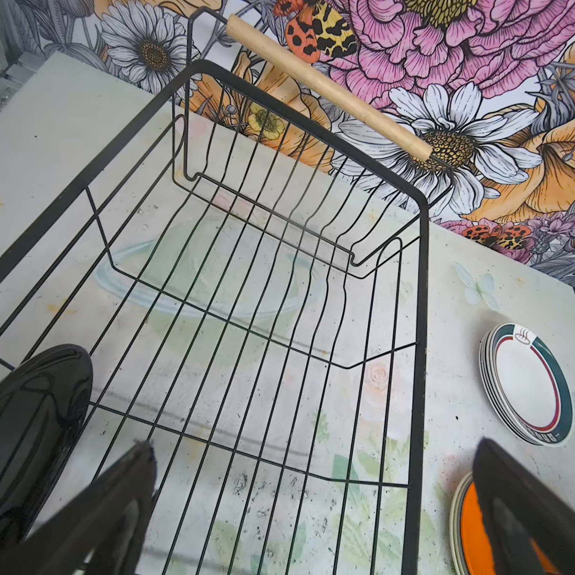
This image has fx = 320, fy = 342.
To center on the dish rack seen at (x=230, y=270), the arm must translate left.
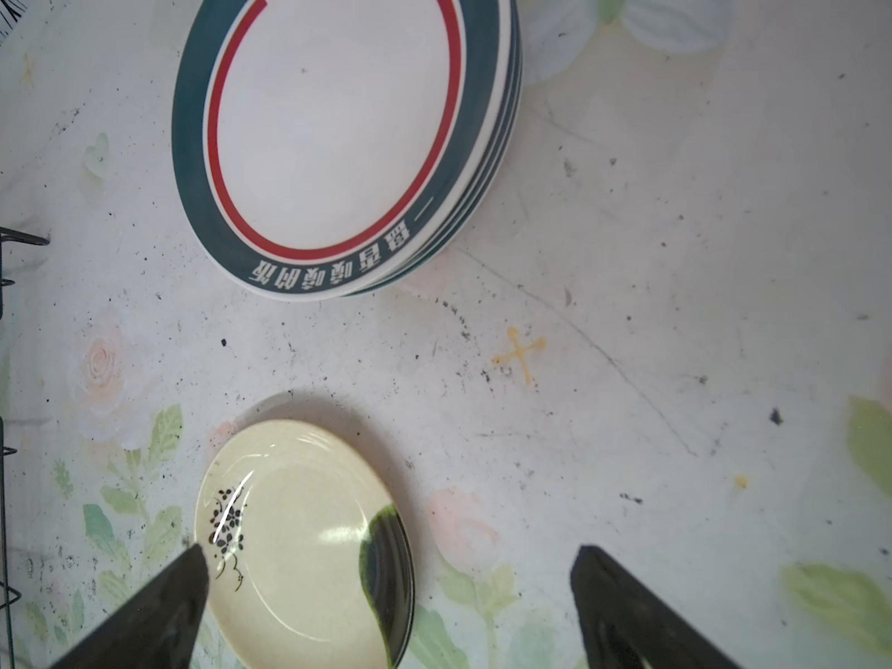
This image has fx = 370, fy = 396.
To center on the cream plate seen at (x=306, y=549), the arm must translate left.
